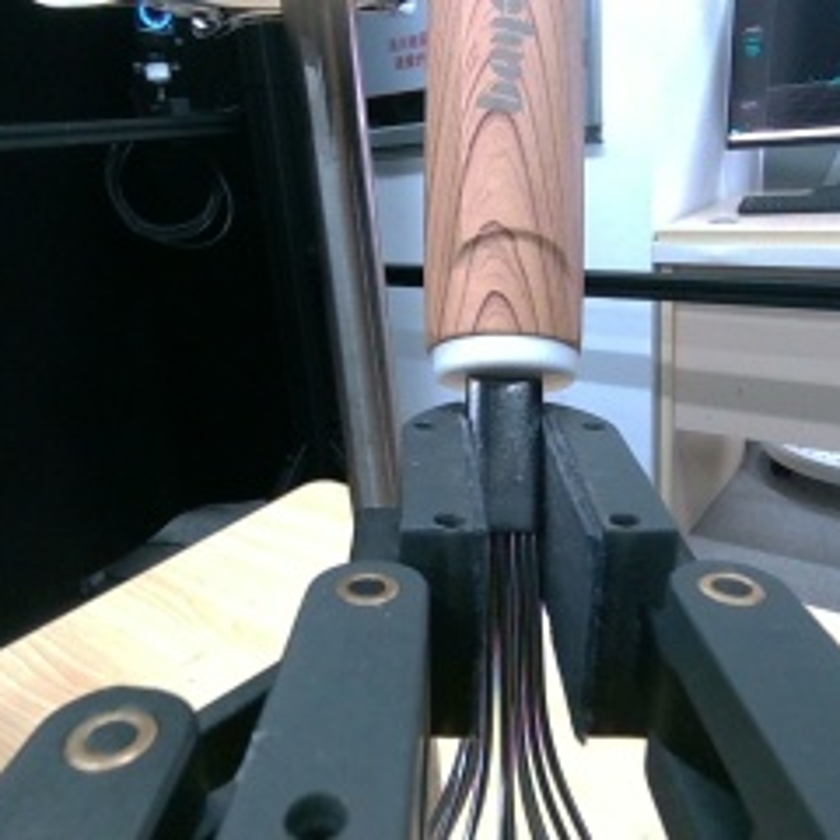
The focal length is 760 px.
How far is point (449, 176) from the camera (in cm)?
11.1
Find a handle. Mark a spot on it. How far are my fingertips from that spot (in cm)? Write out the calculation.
Where the fingertips would meet: pixel (496, 464), depth ≈ 11.2 cm
Handle: pixel (502, 43), depth ≈ 10.6 cm
Ahead = object depth - fingertip depth = 10.6 - 11.2 = -0.6 cm
Right of the fingertips ≈ 0.0 cm
Down from the fingertips ≈ -5.9 cm
Straight-line distance = √(ahead² + right² + down²) = √((-0.6)² + 0.0² + (-5.9)²) = 5.9 cm
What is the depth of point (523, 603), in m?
0.095
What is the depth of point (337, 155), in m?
0.197
